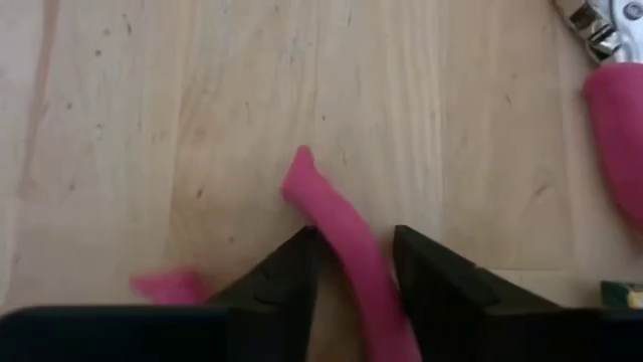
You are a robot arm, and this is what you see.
A straight line from the surface at (628,180) to the surface at (470,278) would be 7.9 cm long.
From the look of it, the surface at (16,113) is 9.6 cm from the camera.
The distance separating the surface at (16,113) and the surface at (387,190) is roughly 11.4 cm.
The camera sees the surface at (43,171) at a depth of 9.2 cm.
Along the camera's viewing axis, the surface at (387,190) is 10.1 cm out.
The distance from the camera to the surface at (374,162) is 10.1 cm.
From the viewpoint of this photo, the surface at (40,143) is 9.6 cm away.
From the look of it, the surface at (470,278) is 6.8 cm from the camera.
